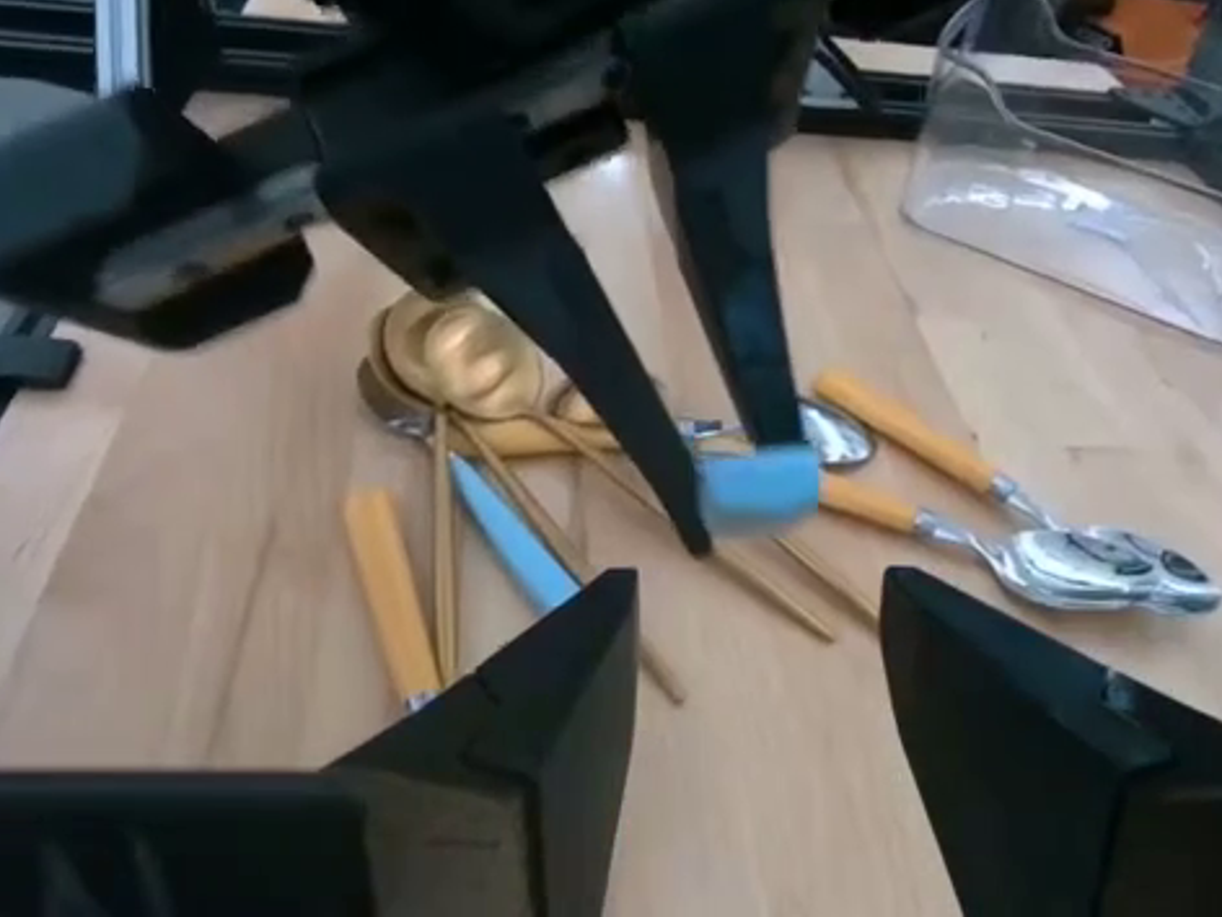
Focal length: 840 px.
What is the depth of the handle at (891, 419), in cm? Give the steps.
Physical size ≈ 9.3 cm
Endpoints: (820, 377), (995, 482)
Size in pixels = √((995 − 820)² + (482 − 377)²) = 204 px
Distance from the camera = focal length × physical size ÷ size in pixels = 840 × 9.3 ÷ 204 = 38.3 cm
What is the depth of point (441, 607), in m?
0.294
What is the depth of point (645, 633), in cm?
30.3
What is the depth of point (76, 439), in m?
0.330
